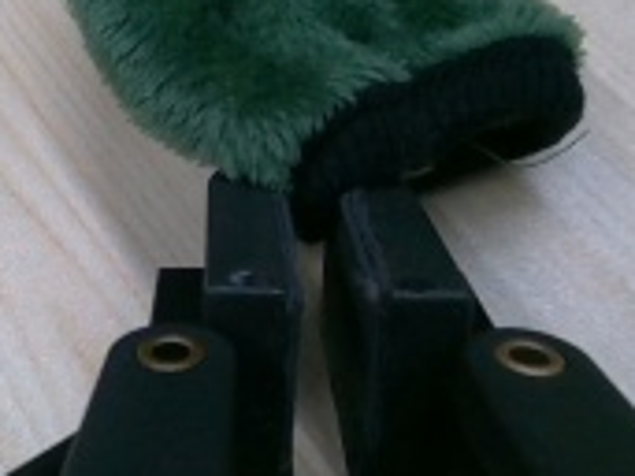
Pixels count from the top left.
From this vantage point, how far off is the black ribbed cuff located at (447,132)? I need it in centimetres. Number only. 9.3
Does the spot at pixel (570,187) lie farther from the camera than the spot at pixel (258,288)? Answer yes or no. Yes
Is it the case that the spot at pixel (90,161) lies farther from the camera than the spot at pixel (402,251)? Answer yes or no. Yes
